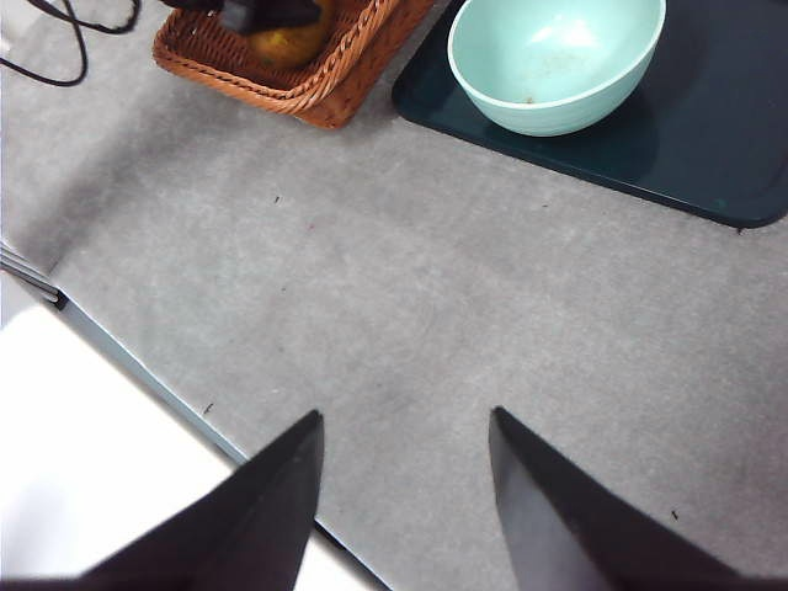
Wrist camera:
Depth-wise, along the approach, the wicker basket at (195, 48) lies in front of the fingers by 402 mm.
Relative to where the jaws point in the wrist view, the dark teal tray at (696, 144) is 36 mm up.
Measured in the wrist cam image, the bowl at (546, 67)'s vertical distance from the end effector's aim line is 79 mm up.
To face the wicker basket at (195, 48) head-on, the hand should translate 173 mm left and 94 mm up.
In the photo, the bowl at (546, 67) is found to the right of the gripper.
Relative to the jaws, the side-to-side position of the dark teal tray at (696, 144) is 166 mm right.
